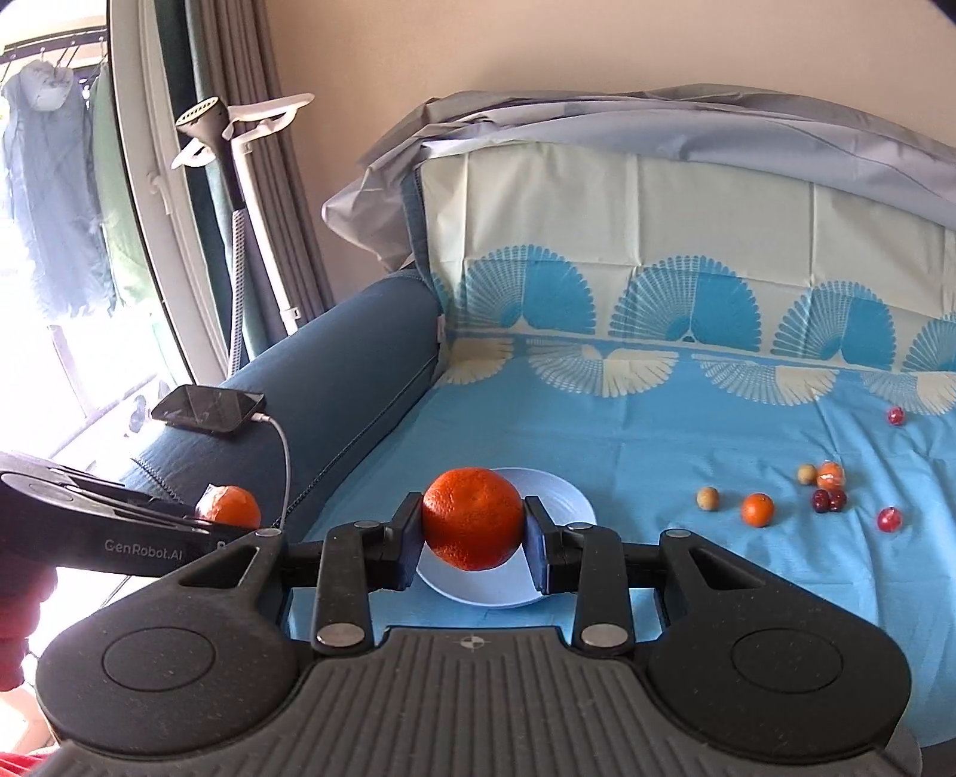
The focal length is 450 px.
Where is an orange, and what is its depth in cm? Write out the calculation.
Pixel: (472, 513)
Opposite edges: (473, 467), (473, 571)
Apparent size = 571 - 467 = 104 px
Physical size: about 3.2 cm
Depth = focal length * physical size / apparent size = 450 * 3.2 / 104 = 13.8 cm
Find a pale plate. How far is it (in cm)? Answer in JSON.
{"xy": [502, 586], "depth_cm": 40.8}
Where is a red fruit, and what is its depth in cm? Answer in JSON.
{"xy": [821, 497], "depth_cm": 38.9}
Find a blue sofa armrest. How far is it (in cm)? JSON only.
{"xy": [340, 381], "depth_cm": 60.0}
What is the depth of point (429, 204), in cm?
79.8
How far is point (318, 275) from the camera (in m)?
1.162
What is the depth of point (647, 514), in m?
0.459
